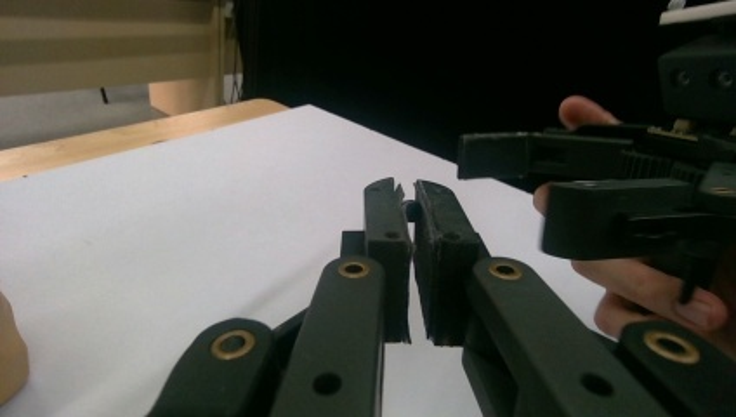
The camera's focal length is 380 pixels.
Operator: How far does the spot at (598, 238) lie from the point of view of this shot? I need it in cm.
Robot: ~11.0 centimetres
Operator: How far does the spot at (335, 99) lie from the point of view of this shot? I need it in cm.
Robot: ~117.5 centimetres
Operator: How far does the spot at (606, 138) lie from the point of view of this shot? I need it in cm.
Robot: ~18.7 centimetres
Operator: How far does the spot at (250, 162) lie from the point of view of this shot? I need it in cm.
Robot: ~43.5 centimetres
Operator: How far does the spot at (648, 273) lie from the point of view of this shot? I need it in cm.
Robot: ~17.0 centimetres
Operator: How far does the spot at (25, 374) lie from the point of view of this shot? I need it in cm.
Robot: ~18.8 centimetres
